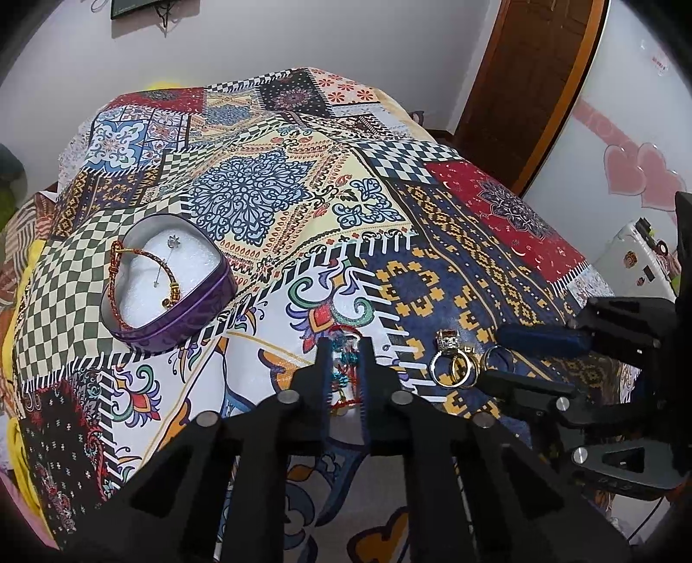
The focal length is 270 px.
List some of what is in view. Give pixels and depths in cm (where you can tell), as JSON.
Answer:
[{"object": "purple heart-shaped tin", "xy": [169, 282], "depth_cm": 14.8}, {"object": "red-and-teal beaded bracelet", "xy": [344, 373]}]

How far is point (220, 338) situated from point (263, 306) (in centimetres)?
4.1

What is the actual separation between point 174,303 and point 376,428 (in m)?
0.14

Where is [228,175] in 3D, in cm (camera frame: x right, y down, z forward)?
(-11.8, -10.3, 23.1)

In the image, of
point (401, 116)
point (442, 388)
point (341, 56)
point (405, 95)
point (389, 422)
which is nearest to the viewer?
point (389, 422)

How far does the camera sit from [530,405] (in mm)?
87

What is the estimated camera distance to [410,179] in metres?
0.25

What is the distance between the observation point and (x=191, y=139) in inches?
13.93

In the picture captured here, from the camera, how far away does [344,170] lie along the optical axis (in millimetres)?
218

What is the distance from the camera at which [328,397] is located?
3.20 inches

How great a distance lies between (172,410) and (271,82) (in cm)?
73.6

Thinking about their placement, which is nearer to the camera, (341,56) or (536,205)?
(536,205)

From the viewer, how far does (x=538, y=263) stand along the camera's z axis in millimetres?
196

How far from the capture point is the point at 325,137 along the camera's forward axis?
0.856ft

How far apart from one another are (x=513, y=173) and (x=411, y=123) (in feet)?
4.63

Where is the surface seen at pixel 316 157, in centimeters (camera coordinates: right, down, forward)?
(-3.0, -12.1, 24.4)

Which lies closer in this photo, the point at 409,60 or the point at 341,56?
the point at 341,56

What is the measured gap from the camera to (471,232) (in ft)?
0.71
